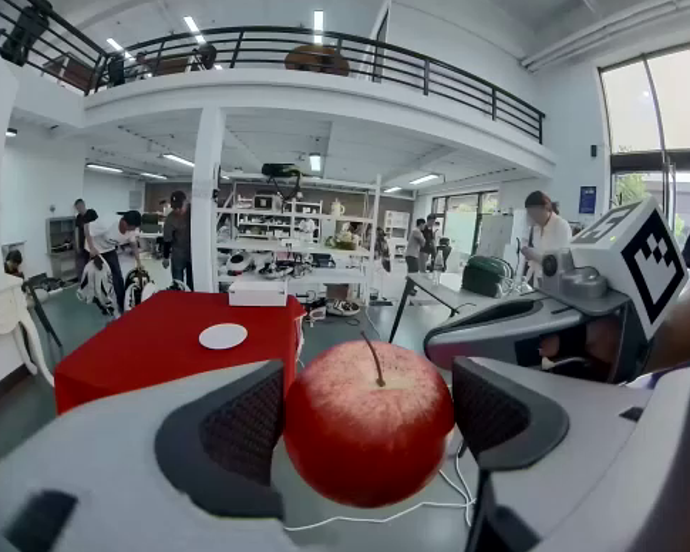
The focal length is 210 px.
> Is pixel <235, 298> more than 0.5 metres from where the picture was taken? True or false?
True.
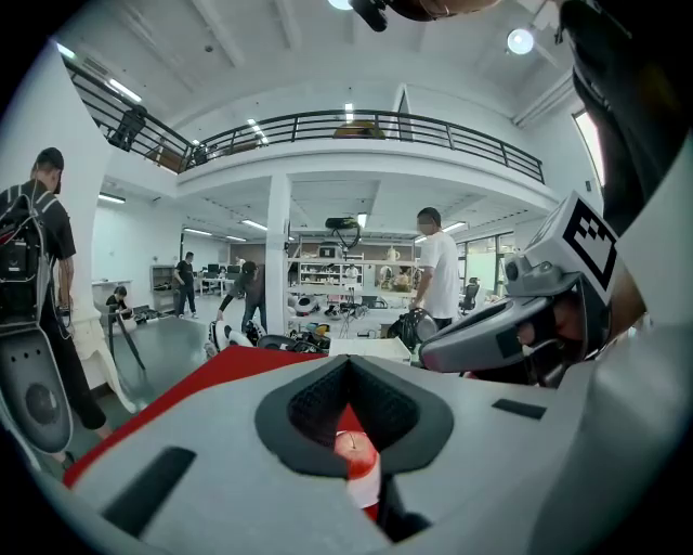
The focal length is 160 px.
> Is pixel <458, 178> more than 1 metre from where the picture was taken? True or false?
True.
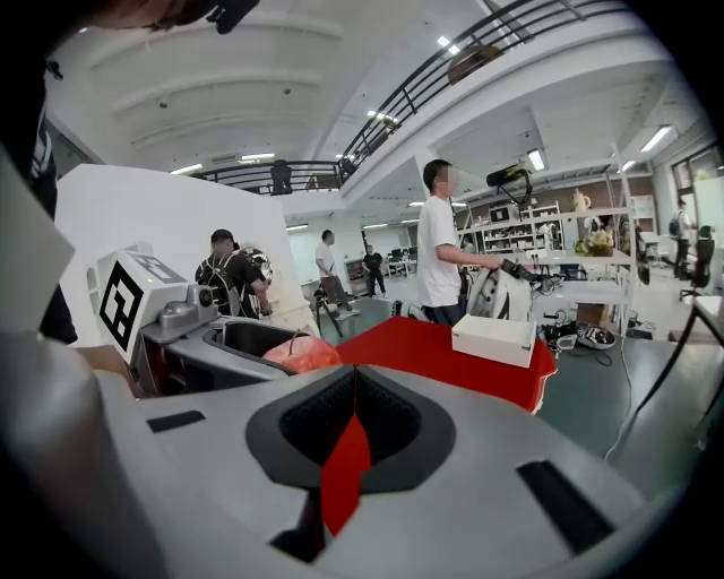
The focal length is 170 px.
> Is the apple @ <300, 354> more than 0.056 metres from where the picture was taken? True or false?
True.
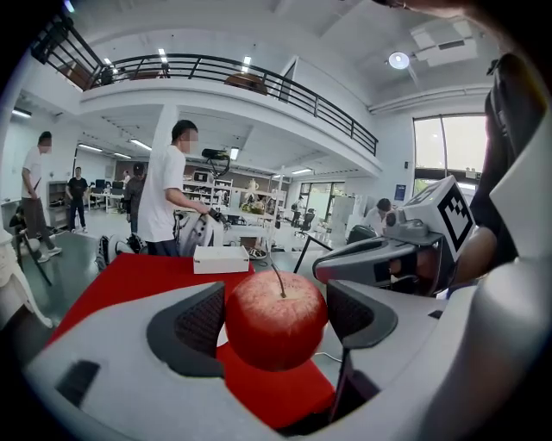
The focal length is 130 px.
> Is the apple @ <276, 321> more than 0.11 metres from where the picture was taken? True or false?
False.
